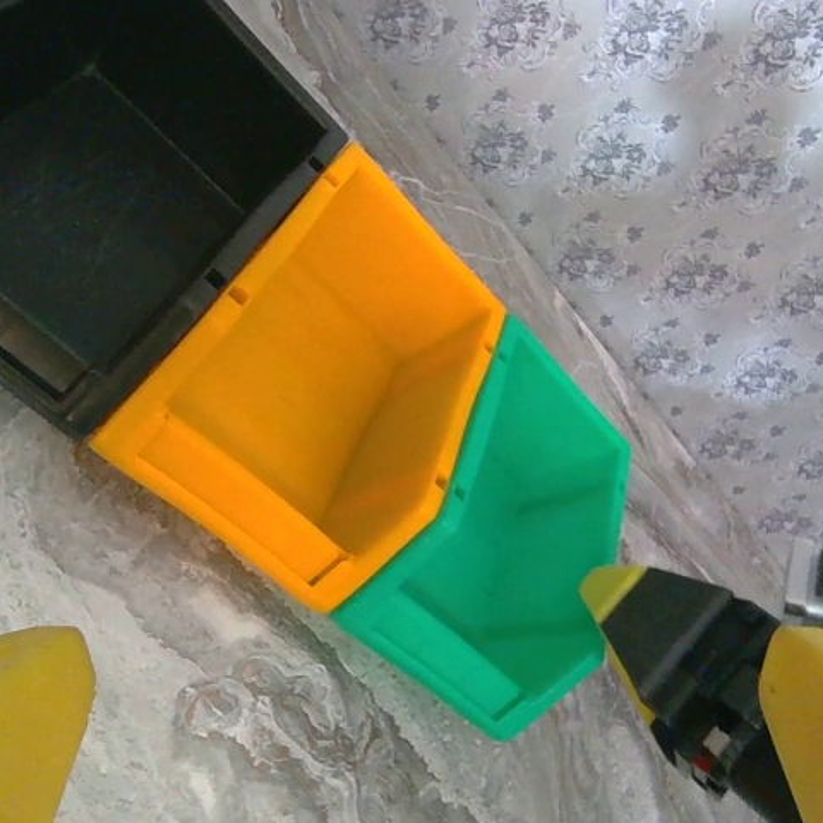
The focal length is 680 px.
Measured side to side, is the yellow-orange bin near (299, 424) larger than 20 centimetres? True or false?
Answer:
False
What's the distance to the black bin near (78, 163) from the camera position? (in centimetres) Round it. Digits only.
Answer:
31
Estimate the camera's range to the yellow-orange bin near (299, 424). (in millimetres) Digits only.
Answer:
344
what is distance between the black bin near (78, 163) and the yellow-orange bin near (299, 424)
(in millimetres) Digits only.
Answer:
159
